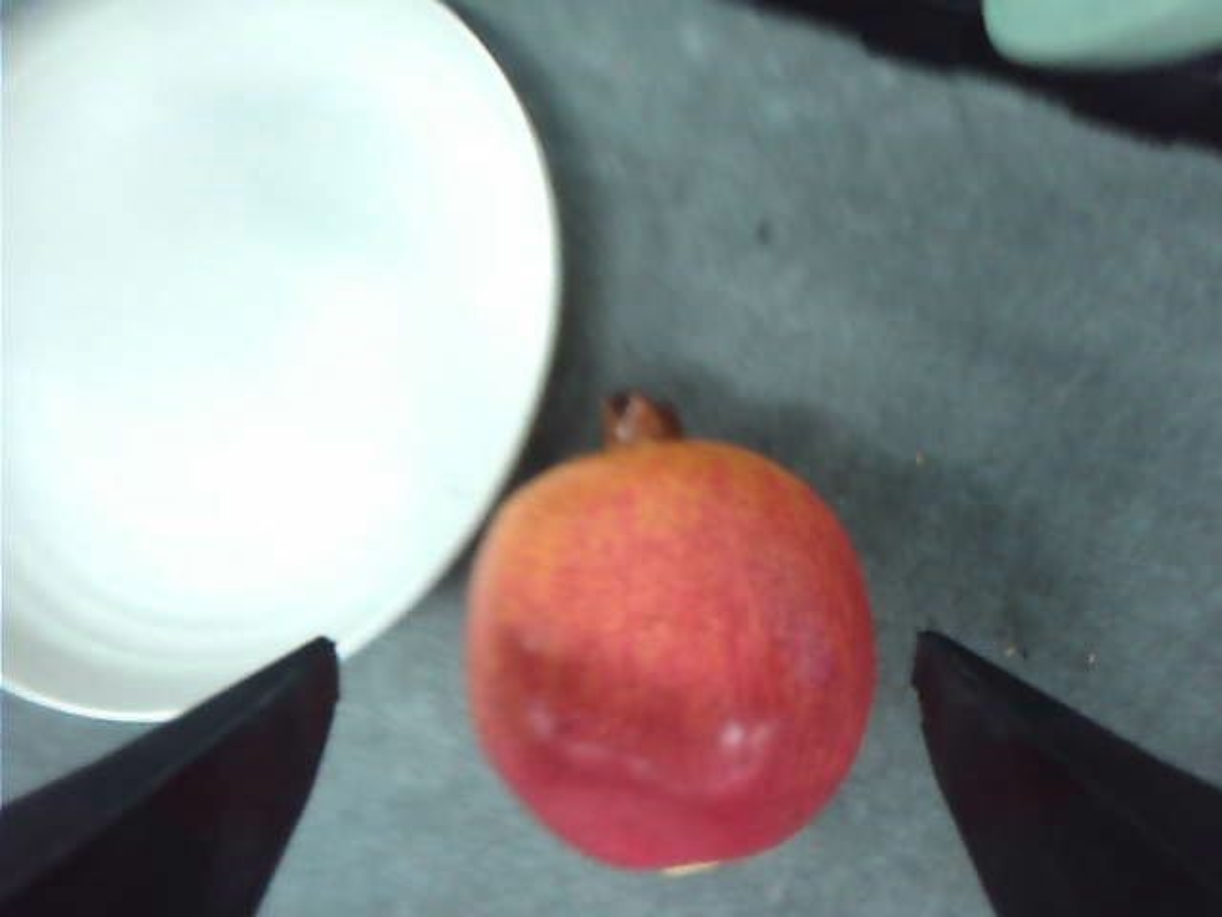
### Which object has the greater depth, the pomegranate at <673, 635> or the white plate at <281, 272>?
the white plate

### What gripper opening do I need for the pomegranate at <673, 635>?
around 3.0 inches

